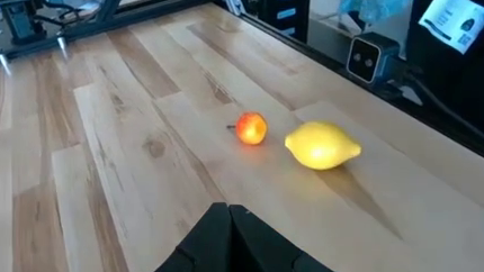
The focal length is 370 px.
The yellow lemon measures 4.4 centimeters across.
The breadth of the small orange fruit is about 3.2 centimeters.
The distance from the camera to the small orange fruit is 36.4 centimeters.
